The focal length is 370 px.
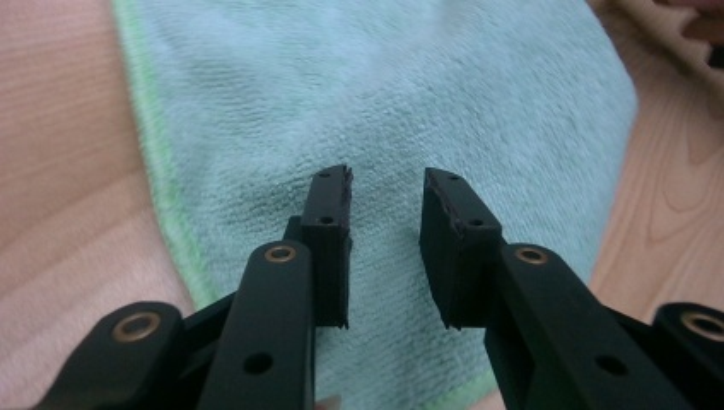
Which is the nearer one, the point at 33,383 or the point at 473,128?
the point at 33,383

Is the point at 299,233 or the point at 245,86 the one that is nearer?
the point at 299,233

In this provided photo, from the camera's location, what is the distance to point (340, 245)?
76mm

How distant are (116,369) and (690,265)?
7.90 inches

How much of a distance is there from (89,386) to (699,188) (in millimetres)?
242

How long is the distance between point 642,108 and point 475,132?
13.1 centimetres

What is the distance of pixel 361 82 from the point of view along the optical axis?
0.124 meters

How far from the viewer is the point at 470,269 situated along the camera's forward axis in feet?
0.251

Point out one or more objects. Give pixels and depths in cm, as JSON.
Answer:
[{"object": "cloth", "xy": [385, 94], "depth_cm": 12.0}]

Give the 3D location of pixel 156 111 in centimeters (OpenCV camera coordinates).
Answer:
(-5.3, -2.4, 9.6)

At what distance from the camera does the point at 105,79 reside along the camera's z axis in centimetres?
10.9

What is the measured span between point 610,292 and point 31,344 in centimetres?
17.0

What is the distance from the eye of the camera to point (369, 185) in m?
0.106

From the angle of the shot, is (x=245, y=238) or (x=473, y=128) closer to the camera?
(x=245, y=238)

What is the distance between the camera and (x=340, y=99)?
0.118m

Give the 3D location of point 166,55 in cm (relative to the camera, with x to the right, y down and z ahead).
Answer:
(-5.5, -4.2, 10.3)

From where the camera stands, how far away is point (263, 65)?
4.50 inches

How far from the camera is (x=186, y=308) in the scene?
3.38 inches
